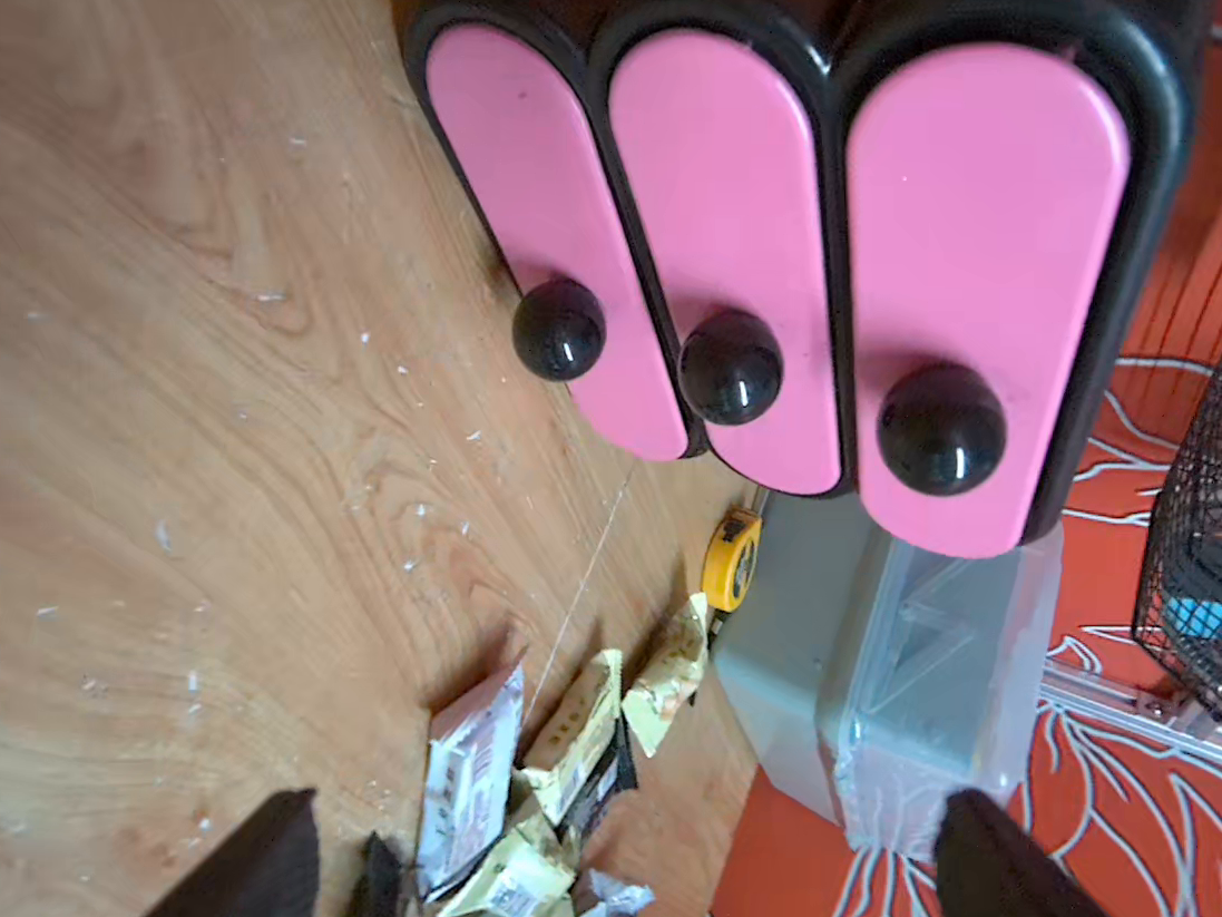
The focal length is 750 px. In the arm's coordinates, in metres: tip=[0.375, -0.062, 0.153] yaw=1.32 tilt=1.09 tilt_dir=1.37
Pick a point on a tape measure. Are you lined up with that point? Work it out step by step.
Tape measure: pixel (730, 557)
Going straight down, the gripper lands at: (41, 533)
Error right in the picture ≈ 0.354 m
Error up in the picture ≈ -0.218 m
Picture right, in the arm's axes = (cos(yaw), sin(yaw)) = (cos(1.32), sin(1.32)) = (0.248, 0.969)
Picture up, in the arm's axes = (-sin(yaw), cos(yaw)) = (-0.969, 0.248)
Move = error right · picture right + error up · picture up = 0.354 · (0.248, 0.969) + (-0.218) · (-0.969, 0.248) = (0.299, 0.289) m
Goal = tip + move = (0.375, -0.062) + (0.299, 0.289) = (0.674, 0.227) m
Distance to move = √(0.299² + 0.289²) = 0.416 m
Lined up (within 0.02 m)? 0.416 ≥ 0.02, so no
